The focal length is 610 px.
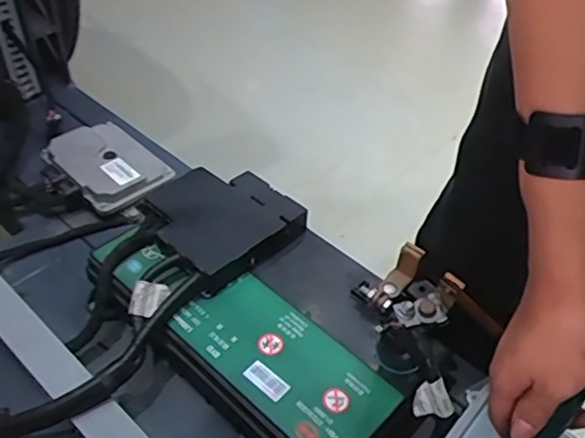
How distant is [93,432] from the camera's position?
1.789ft

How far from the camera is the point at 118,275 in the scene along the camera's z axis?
2.101ft

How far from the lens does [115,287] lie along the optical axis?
638 millimetres

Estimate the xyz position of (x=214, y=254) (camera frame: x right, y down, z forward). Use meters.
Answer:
(-0.078, 0.036, 0.616)

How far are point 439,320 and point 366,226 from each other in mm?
669

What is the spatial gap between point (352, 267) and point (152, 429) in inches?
10.25

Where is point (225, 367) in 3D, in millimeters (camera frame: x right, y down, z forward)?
(-62, 137, 563)

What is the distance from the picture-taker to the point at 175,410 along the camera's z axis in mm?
605

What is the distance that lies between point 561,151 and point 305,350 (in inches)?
12.79

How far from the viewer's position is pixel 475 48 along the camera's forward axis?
211.0 cm

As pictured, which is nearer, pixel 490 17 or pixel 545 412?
pixel 545 412

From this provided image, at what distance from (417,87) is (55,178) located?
1.55 metres

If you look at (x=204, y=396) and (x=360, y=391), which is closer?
(x=360, y=391)

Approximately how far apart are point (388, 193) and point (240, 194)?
2.190 feet

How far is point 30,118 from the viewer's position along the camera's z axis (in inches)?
35.58

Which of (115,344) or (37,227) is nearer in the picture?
(115,344)

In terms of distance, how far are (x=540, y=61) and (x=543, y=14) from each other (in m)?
0.02

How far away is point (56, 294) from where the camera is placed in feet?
2.33

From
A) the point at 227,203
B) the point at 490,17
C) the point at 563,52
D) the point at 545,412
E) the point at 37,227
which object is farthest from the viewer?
the point at 490,17

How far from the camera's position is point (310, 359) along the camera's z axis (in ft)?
1.89

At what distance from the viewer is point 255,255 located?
0.64 meters

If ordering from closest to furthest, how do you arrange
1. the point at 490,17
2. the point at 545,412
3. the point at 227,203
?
1. the point at 545,412
2. the point at 227,203
3. the point at 490,17

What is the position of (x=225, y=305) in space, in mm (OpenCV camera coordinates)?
(-67, 87, 614)
